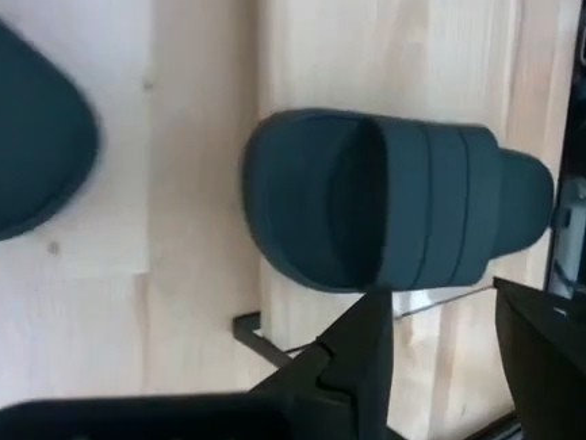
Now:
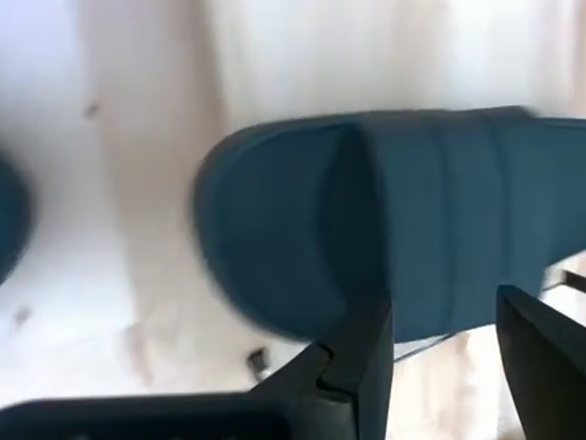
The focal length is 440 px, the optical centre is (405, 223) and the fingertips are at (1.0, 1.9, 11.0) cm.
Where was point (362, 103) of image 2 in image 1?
[363, 110]
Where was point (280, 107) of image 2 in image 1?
[307, 101]
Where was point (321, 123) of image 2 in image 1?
[344, 114]
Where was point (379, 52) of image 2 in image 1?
[375, 76]
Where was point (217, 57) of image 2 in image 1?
[265, 47]
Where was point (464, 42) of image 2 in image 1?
[434, 84]
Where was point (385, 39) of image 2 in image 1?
[380, 68]
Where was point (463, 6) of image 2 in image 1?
[436, 54]
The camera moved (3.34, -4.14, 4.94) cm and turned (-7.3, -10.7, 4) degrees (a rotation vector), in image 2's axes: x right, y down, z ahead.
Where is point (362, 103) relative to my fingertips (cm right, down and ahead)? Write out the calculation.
In image 1: (363, 110)
Lens distortion: small
With the camera's turn undone = (363, 110) rotated by (7.3, 10.7, -4) degrees = (435, 49)
Shift in x = 435 − 362 = 73 px
Pixels from centre = 435 − 405 = 30 px
Depth = (focal length × move right − pixels from centre × move ahead) / shift = (440 × 3.34 − 30 × 4.94) / 73 = (1469.6 − 148.2) / 73 = 1321.4 / 73 = 18.1 cm
Right of the camera = (x − centre x) × depth / focal length = (362 − 405) × 18.1 / 440 = -1.8 cm
Down from the camera = (y − centre y) × depth / focal length = (103 − 223) × 18.1 / 440 = -4.9 cm
From the fingertips = (right, down, depth) − fingertips = (-1.8, -4.9, 18.1) − (1.0, 1.9, 11.0) = (-2.8, -6.8, 7.1) cm
Would the fingertips close on that exact spot? no
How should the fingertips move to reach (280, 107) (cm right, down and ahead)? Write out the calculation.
In image 1: (307, 101)
Lens distortion: small
With the camera's turn undone = (307, 101) rotated by (7.3, 10.7, -4) degrees = (378, 47)
Shift in x = 378 − 280 = 98 px
Pixels from centre = 378 − 405 = -27 px
Depth = (focal length × move right − pixels from centre × move ahead) / shift = (440 × 3.34 − (-27) × 4.94) / 98 = (1469.6 − (-133.38)) / 98 = 1602.98 / 98 = 16.4 cm
Right of the camera = (x − centre x) × depth / focal length = (280 − 405) × 16.4 / 440 = -4.7 cm
Down from the camera = (y − centre y) × depth / focal length = (107 − 223) × 16.4 / 440 = -4.3 cm
From the fingertips = (right, down, depth) − fingertips = (-4.7, -4.3, 16.4) − (1.0, 1.9, 11.0) = (-5.7, -6.2, 5.4) cm
Would the fingertips close on that exact spot? no
